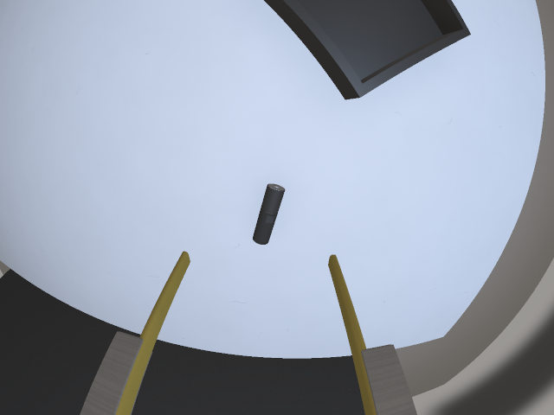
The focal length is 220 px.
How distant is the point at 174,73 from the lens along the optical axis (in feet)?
0.441

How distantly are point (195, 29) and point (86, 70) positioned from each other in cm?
11.9

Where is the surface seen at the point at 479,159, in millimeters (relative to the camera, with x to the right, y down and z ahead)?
(219, -52, 160)

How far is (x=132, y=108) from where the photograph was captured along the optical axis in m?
0.143

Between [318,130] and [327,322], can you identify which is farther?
[327,322]

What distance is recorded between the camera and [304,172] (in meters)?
0.170

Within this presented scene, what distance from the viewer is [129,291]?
232 mm

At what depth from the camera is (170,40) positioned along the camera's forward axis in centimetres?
12.2

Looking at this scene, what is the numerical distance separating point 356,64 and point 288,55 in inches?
1.98

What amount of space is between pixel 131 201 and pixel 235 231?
108 millimetres

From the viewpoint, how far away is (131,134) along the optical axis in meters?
0.153

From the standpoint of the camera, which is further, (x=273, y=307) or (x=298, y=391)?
(x=298, y=391)

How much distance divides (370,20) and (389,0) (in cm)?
3.2

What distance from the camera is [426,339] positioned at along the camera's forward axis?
30.1 cm

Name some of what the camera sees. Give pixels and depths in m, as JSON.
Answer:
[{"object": "battery", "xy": [268, 213], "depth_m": 0.169}]

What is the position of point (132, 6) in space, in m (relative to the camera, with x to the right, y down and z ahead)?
(-0.126, -0.175, 0.101)

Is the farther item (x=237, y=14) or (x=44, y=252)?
(x=44, y=252)

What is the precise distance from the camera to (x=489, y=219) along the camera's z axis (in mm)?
191
